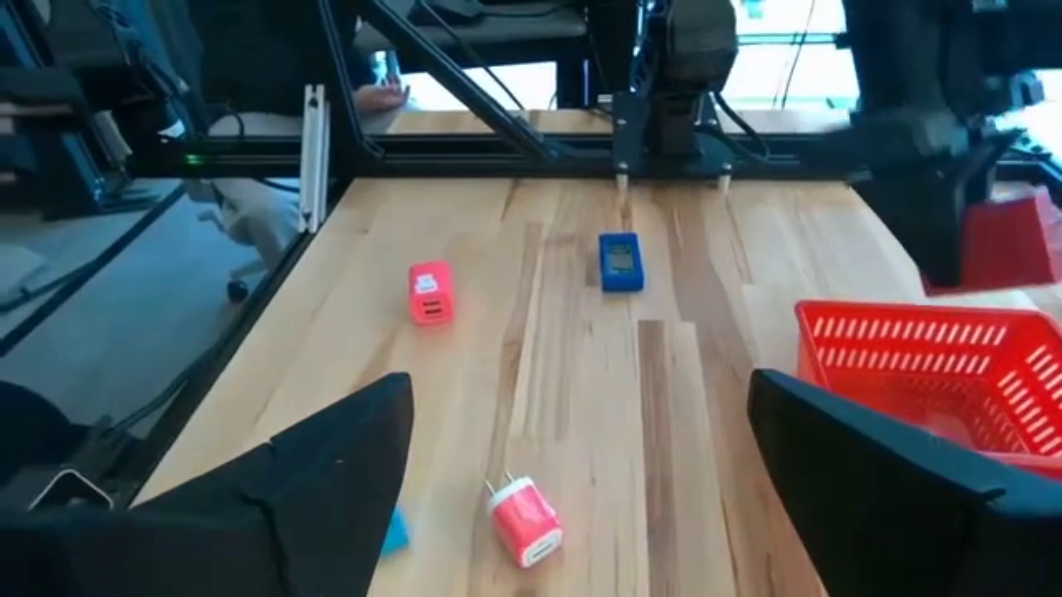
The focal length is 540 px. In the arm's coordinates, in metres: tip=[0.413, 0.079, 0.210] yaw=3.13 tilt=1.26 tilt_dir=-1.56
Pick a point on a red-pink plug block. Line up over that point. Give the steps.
Red-pink plug block: at (428, 274)
Where the gripper would land: below the picture
Gap right in the picture ≈ -0.116 m
Gap up in the picture ≈ 0.280 m
Picture right, in the arm's axes = (cos(yaw), sin(yaw)) = (cos(3.13), sin(3.13)) = (-1.000, 0.012)
Picture up, in the arm's axes = (-sin(yaw), cos(yaw)) = (-0.012, -1.000)
Move = gap right · picture right + gap up · picture up = -0.116 · (-1.000, 0.012) + 0.280 · (-0.012, -1.000) = (0.113, -0.281) m
Goal = tip + move = (0.413, 0.079) + (0.113, -0.281) = (0.526, -0.202) m
Length of the move = √(0.113² + (-0.281)²) = 0.303 m
Lined up before the move (within 0.02 m)? 0.303 ≥ 0.02, so no
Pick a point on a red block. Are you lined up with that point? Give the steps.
Red block: at (1013, 226)
Where the gripper would land: below the picture
Gap right in the picture ≈ 0.220 m
Gap up in the picture ≈ 0.156 m
Picture right, in the arm's axes = (cos(yaw), sin(yaw)) = (cos(3.13), sin(3.13)) = (-1.000, 0.012)
Picture up, in the arm's axes = (-sin(yaw), cos(yaw)) = (-0.012, -1.000)
Move = gap right · picture right + gap up · picture up = 0.220 · (-1.000, 0.012) + 0.156 · (-0.012, -1.000) = (-0.222, -0.153) m
Goal = tip + move = (0.413, 0.079) + (-0.222, -0.153) = (0.191, -0.074) m
Length of the move = √((-0.222)² + (-0.153)²) = 0.270 m
Lined up (within 0.02 m)? 0.270 ≥ 0.02, so no
